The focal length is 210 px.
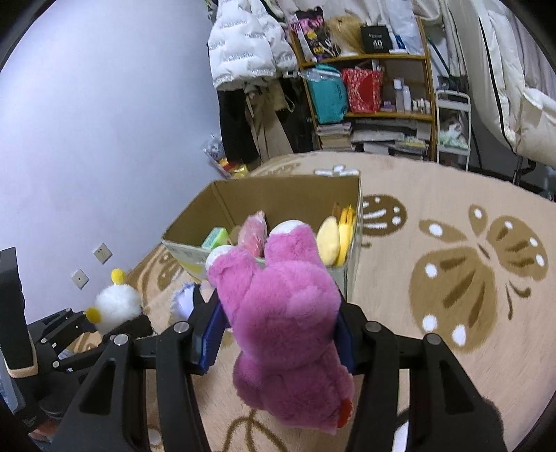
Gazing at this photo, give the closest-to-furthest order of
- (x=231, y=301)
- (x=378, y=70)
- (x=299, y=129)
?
(x=231, y=301) → (x=378, y=70) → (x=299, y=129)

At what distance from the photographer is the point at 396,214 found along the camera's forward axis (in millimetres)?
335

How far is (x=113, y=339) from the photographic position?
0.196 ft

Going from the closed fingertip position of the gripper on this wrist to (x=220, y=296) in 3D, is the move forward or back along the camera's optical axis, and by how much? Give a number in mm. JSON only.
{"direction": "back", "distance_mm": 33}

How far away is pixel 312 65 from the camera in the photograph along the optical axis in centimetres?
88.9

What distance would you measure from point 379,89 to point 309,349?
1.205 meters

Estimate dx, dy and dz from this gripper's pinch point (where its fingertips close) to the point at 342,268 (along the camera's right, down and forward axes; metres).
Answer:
(0.051, -0.006, 0.036)

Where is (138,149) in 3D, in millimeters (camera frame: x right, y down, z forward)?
(-746, -436, 919)

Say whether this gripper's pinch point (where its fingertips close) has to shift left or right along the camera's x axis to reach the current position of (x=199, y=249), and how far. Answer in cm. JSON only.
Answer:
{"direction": "left", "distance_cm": 8.7}

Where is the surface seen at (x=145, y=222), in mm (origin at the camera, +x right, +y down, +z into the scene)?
(-751, -48, 1056)

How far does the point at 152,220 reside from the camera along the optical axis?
108.8 cm

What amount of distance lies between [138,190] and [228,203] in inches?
36.11

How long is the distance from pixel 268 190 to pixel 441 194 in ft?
1.146

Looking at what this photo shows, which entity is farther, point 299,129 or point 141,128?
point 299,129

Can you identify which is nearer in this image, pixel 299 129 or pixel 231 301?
pixel 231 301

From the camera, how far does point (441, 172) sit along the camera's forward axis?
1.308 ft

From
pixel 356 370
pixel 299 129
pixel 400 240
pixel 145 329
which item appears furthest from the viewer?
pixel 299 129

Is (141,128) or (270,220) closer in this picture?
(270,220)

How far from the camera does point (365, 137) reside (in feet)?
3.423

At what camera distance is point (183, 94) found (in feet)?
3.311

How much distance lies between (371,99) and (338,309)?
1.157 m

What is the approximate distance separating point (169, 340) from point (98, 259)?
1.208 meters

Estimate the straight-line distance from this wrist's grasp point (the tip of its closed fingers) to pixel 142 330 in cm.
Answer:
14.0

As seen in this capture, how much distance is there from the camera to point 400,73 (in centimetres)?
81.9

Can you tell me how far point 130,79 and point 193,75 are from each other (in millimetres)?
411

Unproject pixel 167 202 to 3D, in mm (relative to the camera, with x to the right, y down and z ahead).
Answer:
(-652, -169, 1146)

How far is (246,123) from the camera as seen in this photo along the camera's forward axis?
108.1cm
